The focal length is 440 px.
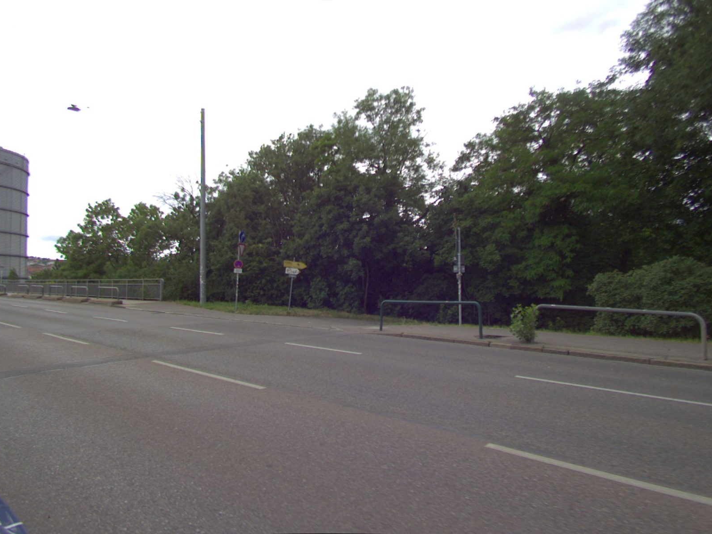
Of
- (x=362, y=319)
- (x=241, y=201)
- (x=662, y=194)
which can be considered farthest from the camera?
(x=241, y=201)

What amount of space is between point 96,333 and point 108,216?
31.9m

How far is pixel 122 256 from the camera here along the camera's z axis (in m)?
40.8

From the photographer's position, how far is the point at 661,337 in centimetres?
1145

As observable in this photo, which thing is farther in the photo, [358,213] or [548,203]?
[358,213]

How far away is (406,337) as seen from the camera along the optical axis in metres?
11.7

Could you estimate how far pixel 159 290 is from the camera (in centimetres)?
2569

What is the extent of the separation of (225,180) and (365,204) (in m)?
13.5

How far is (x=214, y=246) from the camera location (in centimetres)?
3205

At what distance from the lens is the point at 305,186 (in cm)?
3221

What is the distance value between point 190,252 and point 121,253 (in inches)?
390

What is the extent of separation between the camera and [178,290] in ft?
89.3

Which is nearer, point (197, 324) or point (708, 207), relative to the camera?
point (197, 324)

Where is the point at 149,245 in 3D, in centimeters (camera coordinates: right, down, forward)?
(-1550, -154, 3237)

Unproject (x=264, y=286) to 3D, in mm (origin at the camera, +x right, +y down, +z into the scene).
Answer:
(-5643, 1166, 27138)

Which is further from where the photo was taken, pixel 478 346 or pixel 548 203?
pixel 548 203

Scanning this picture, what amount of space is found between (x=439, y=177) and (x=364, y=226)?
7.56m

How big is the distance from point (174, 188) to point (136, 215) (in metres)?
13.3

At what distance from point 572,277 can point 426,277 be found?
8.31 meters

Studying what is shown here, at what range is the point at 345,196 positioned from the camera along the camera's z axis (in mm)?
24479

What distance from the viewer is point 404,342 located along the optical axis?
36.4 feet

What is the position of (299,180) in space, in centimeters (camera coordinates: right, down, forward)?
(-400, -585, 3091)

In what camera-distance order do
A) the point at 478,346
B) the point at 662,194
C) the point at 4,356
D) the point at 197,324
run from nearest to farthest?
the point at 4,356
the point at 478,346
the point at 197,324
the point at 662,194
